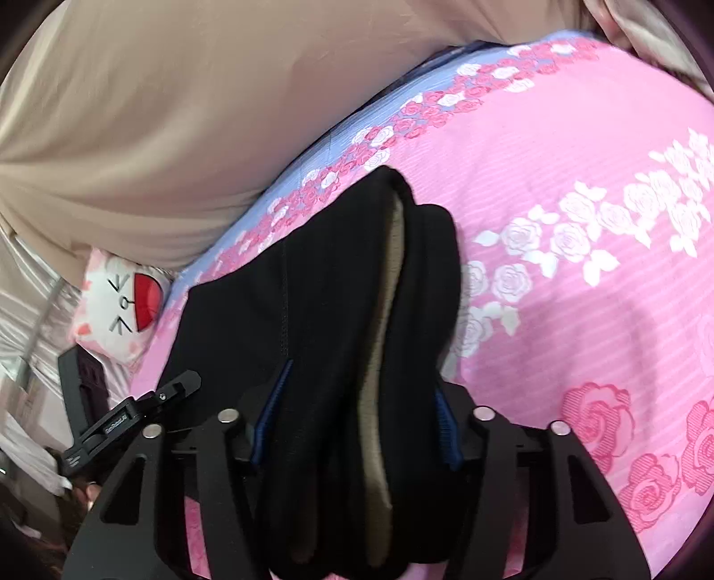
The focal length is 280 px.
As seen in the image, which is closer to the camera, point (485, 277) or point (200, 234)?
point (485, 277)

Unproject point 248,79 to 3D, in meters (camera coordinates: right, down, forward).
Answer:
(-0.137, -0.271, 0.254)

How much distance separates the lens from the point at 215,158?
1.180 ft

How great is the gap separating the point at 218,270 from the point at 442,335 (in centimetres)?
47.3

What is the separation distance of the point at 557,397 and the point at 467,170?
0.175 metres

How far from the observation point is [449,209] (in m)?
0.181

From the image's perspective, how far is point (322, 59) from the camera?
0.252 meters

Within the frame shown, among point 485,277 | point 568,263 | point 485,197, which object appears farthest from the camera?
point 485,197

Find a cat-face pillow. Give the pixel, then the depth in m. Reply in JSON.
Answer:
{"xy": [121, 308], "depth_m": 0.614}

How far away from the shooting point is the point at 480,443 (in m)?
0.065

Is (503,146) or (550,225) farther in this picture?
(503,146)

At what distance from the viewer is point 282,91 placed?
0.283 m

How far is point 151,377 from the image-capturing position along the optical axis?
1.692 ft

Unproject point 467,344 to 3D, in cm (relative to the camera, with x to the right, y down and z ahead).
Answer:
(5.4, 2.6, 12.2)

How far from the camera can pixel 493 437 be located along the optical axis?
0.063 meters

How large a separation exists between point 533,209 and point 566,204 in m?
0.022

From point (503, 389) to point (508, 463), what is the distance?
52 millimetres

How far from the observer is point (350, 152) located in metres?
0.346

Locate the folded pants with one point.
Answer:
(339,312)
